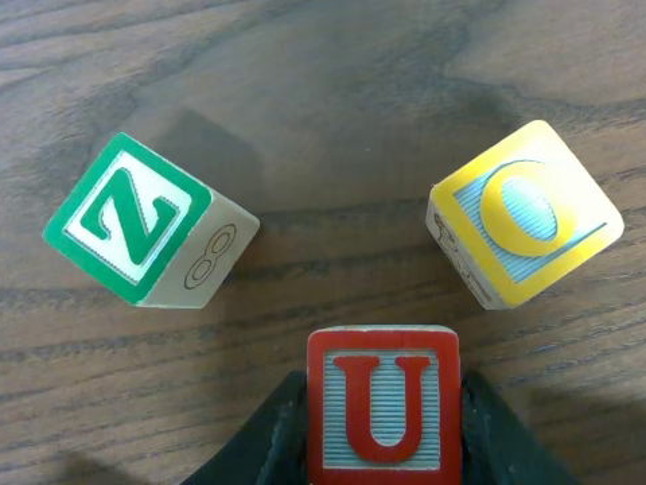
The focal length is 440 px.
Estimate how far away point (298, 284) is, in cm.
12.0
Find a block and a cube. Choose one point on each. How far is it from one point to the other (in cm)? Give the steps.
Block: at (150, 231), depth ≈ 9.4 cm
Cube: at (382, 368), depth ≈ 8.4 cm
Gap across the image ≈ 5.7 cm
Depth gap = 9.4 − 8.4 = 1.0 cm
Total distance = √(gap across the image² + depth gap²) = √(5.7² + 1.0²) = 5.8 cm
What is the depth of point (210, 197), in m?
0.094
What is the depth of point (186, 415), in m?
0.117
